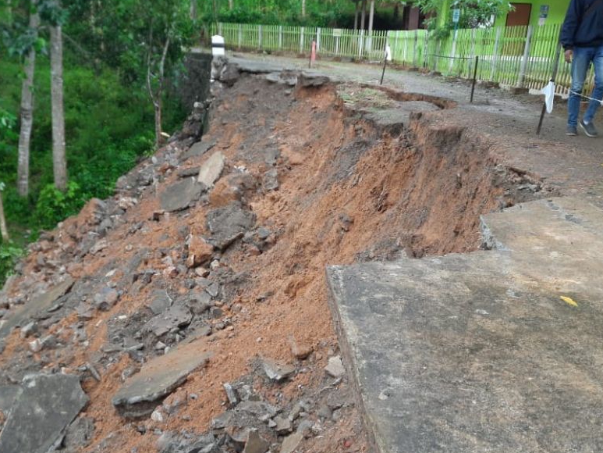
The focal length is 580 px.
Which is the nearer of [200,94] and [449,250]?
[449,250]

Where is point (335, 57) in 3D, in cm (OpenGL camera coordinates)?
(116, 572, -1974)

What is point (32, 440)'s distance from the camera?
4862mm

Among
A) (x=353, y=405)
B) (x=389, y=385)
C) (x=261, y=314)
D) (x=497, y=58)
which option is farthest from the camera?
(x=497, y=58)

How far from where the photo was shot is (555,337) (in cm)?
215

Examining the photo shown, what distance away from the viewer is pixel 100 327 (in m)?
6.60

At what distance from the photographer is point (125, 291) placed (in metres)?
7.39

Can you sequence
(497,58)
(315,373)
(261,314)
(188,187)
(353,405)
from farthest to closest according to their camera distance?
1. (497,58)
2. (188,187)
3. (261,314)
4. (315,373)
5. (353,405)

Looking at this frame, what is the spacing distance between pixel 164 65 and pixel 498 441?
15082 millimetres

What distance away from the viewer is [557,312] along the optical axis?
2.33 metres

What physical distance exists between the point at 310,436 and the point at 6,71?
15.7 m

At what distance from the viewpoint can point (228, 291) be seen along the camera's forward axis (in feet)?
20.7

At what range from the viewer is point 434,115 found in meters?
6.84

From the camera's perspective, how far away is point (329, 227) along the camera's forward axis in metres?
6.49

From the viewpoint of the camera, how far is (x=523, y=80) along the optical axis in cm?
1069

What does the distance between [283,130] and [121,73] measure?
7534mm

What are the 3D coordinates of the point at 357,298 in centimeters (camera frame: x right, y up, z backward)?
(23, -30, -236)

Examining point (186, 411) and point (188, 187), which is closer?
point (186, 411)

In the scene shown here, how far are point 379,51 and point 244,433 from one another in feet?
56.7

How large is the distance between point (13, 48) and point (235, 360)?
773cm

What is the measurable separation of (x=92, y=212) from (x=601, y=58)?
8.79 m

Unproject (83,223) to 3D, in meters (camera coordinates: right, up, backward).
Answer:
(-4.09, 0.05, -10.83)

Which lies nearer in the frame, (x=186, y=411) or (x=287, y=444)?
(x=287, y=444)
